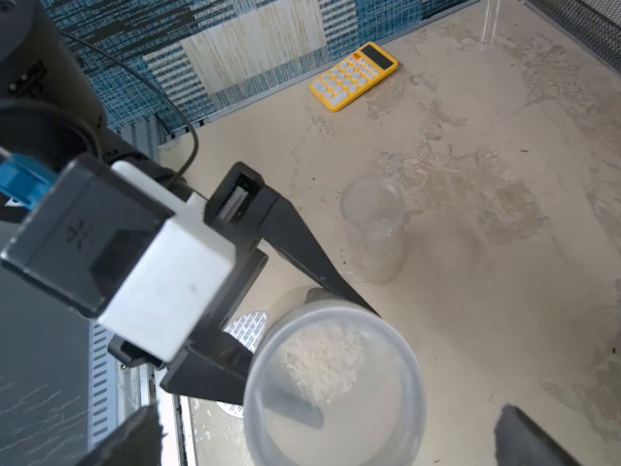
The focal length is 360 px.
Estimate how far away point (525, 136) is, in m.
0.510
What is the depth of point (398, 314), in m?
0.426
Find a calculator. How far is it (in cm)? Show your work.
Pixel: (357, 73)
Endpoints: (320, 99), (385, 51)
Apparent size = √((385 - 320)² + (99 - 51)²) = 81 px
Real size ≈ 13.9 cm
Depth = focal length · real size / apparent size = 360 · 13.9 / 81 = 61.8 cm
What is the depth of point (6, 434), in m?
0.451
